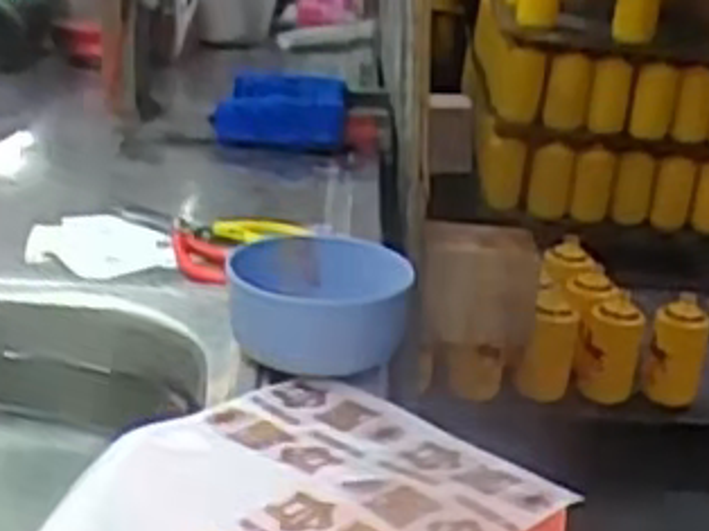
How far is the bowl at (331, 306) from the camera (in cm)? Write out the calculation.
Edges: (226, 281), (415, 281)
True size ≈ 11.1 cm
Size in pixels = 415 - 226 = 189 px
Focal length ≈ 1310 px
Depth = focal length · true size / size in pixels = 1310 · 11.1 / 189 = 76.9 cm
